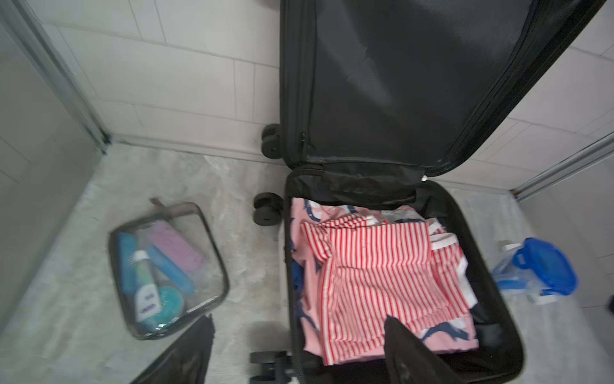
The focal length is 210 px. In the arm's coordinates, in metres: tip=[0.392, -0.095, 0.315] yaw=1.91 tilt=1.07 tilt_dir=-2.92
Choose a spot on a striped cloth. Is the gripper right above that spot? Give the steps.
Striped cloth: pixel (387, 275)
Spot straight below the gripper: (255, 349)
Offset right in the image ≈ 0.209 m
Offset up in the image ≈ 0.098 m
Image right, in the arm's axes = (cos(yaw), sin(yaw)) = (cos(1.91), sin(1.91)) = (-0.333, 0.943)
Image up, in the arm's axes = (-sin(yaw), cos(yaw)) = (-0.943, -0.333)
Move = offset right × image right + offset up × image up = 0.209 × (-0.333, 0.943) + 0.098 × (-0.943, -0.333) = (-0.162, 0.164) m
Goal = tip + move = (0.392, -0.095) + (-0.162, 0.164) = (0.230, 0.069) m
Length of the move = √((-0.162)² + 0.164²) = 0.231 m
Lined up (within 0.02 m)? 0.231 ≥ 0.02, so no
